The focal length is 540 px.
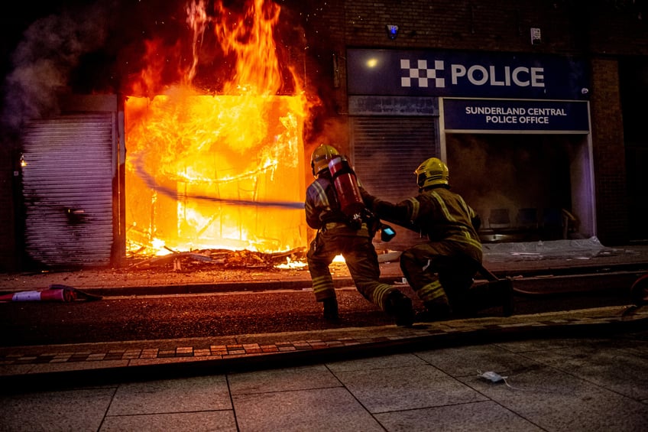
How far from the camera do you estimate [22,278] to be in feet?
31.2

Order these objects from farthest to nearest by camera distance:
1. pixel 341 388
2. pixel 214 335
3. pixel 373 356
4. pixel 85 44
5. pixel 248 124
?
pixel 248 124 → pixel 85 44 → pixel 214 335 → pixel 373 356 → pixel 341 388

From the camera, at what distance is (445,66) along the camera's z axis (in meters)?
12.6

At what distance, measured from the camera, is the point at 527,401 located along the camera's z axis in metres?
2.67

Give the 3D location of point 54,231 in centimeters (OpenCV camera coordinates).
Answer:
(-540, 31, 1074)

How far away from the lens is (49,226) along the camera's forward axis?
35.2ft

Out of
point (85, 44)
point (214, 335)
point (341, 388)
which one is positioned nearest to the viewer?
point (341, 388)

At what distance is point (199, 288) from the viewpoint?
792 centimetres

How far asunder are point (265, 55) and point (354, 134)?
8.61 ft

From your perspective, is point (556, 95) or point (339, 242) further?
point (556, 95)

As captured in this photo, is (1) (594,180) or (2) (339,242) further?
(1) (594,180)

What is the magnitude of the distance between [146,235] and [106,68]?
382cm

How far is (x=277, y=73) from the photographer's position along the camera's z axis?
38.7ft

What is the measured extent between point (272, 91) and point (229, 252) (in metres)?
3.65

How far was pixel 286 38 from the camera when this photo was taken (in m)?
11.9

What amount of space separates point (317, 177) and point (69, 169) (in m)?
7.29

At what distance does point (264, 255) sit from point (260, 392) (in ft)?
25.7

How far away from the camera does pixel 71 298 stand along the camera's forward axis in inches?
263

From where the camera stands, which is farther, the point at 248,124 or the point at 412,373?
the point at 248,124

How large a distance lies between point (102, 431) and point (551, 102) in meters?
13.2

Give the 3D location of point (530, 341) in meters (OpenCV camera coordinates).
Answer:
(1.49, 0.90, 3.86)

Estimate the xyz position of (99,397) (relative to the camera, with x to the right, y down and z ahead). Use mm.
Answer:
(-1194, 969, 2852)

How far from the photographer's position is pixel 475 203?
46.1 feet
